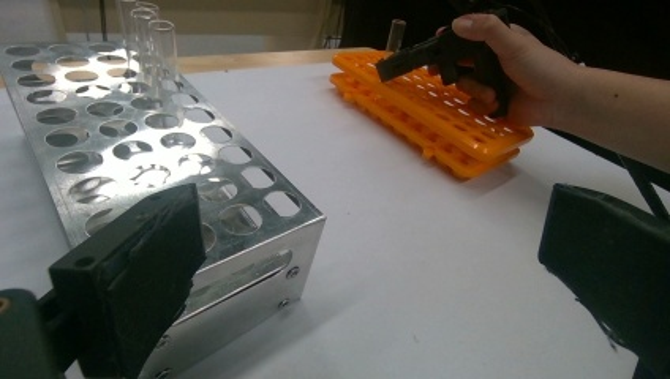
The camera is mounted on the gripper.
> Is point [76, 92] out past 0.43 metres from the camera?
no
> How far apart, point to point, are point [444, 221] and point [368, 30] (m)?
1.361 metres
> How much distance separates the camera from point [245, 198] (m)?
0.172 metres
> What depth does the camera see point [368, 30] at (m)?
1.470 metres
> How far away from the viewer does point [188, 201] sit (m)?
0.082 metres
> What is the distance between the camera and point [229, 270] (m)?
0.148 metres
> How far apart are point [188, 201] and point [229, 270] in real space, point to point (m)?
0.074 metres
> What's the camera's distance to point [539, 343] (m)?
0.232 metres
